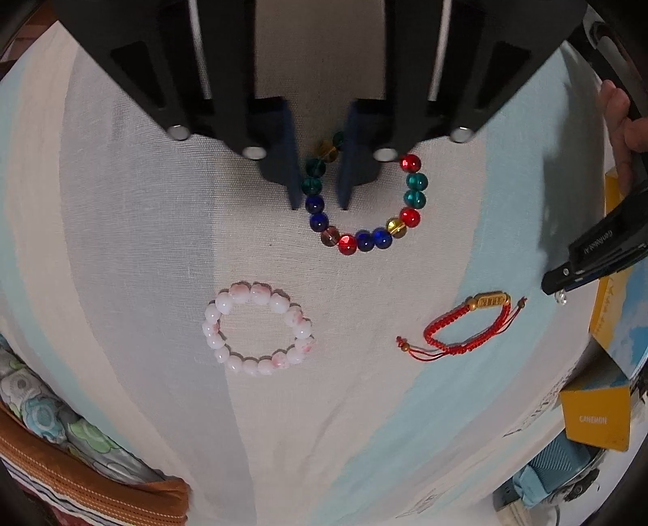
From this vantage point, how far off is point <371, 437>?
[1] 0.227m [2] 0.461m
[1]
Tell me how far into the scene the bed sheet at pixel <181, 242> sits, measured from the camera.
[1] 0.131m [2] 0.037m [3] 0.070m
[1]
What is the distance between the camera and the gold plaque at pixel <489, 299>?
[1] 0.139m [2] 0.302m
[1]
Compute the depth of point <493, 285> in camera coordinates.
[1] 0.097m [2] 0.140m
[2]
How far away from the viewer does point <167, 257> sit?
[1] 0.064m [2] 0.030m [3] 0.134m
[3]
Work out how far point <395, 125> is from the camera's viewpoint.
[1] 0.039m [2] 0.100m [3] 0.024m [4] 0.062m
[4]
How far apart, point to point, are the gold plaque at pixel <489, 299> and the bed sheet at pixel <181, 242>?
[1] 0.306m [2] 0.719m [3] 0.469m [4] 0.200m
[4]
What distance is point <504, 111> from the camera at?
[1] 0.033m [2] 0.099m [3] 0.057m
[2]
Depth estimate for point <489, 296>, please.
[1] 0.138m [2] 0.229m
[1]
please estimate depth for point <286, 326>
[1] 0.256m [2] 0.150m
[2]
